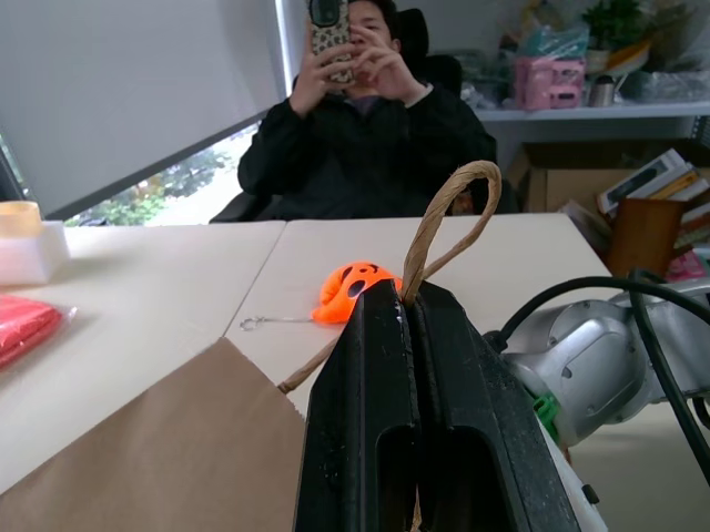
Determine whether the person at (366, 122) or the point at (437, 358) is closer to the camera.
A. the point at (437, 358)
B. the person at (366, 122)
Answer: A.
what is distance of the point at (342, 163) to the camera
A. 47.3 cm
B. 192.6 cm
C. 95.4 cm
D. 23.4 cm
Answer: C.
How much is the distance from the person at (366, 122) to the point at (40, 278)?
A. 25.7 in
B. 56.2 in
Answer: A.
